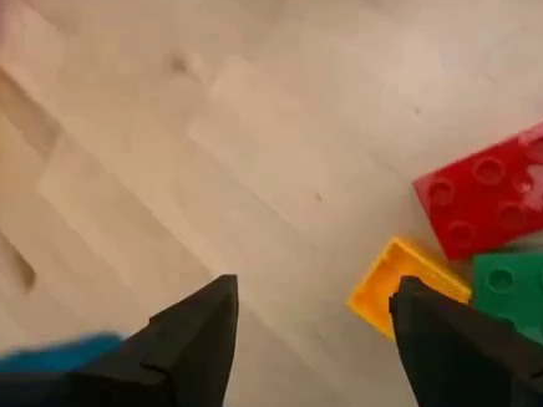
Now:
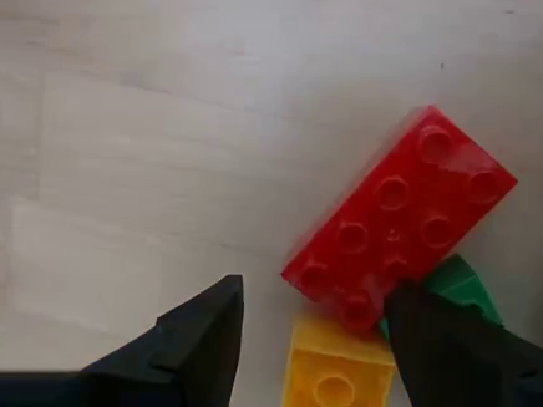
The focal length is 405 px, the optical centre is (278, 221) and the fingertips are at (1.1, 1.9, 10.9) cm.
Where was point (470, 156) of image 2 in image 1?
out of view
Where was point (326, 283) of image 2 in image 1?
[446, 201]
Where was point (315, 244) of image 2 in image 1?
[454, 165]
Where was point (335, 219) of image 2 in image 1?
[482, 153]
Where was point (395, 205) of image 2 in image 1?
[540, 160]
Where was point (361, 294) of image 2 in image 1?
[471, 221]
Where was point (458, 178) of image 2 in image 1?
out of view
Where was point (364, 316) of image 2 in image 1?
[463, 239]
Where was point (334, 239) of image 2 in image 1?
[473, 166]
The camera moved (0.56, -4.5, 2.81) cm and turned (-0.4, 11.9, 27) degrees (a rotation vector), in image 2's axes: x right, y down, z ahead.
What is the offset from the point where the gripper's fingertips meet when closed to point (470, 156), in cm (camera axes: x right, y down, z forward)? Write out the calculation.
Match in image 1: out of view, so can't triangulate
Depth by eye: about 10.5 cm
Right of the camera = (x - centre x) * depth / focal length = (470 - 278) * 10.5 / 405 = 5.0 cm
Down from the camera = (y - centre y) * depth / focal length = (156 - 221) * 10.5 / 405 = -1.7 cm
Offset = (right, down, depth) - fingertips = (5.0, -1.7, 10.5) - (1.1, 1.9, 10.9) = (3.9, -3.6, -0.4) cm
Would the fingertips close on that exact spot? no
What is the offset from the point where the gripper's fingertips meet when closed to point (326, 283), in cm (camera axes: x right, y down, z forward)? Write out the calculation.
Match in image 1: (446, 201)
Lens distortion: small
Without the rotation = (446, 201) rotated by (0.4, -11.9, -27) degrees = (331, 148)
Disparity in y = 148 - 283 = -135 px
Pixels from centre = 148 - 221 = -73 px
Depth = (focal length * move down - pixels from centre * move ahead) / disparity = (405 * (-4.5) - (-73) * 2.81) / (-135) = (-1822.5 - (-205.13)) / (-135) = -1617.37 / (-135) = 12.0 cm
Right of the camera = (x - centre x) * depth / focal length = (326 - 278) * 12.0 / 405 = 1.4 cm
Down from the camera = (y - centre y) * depth / focal length = (283 - 221) * 12.0 / 405 = 1.8 cm
Offset = (right, down, depth) - fingertips = (1.4, 1.8, 12.0) - (1.1, 1.9, 10.9) = (0.3, -0.1, 1.1) cm
Would the fingertips close on that exact spot? maybe
